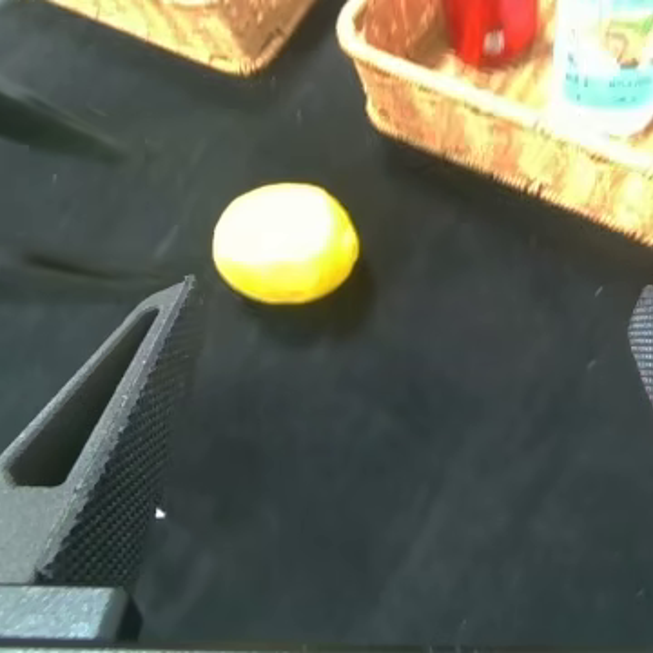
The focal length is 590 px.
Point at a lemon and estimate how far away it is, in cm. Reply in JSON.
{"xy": [282, 243], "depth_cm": 31.1}
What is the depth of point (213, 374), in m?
0.351
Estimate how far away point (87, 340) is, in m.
0.382
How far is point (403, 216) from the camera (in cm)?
35.4
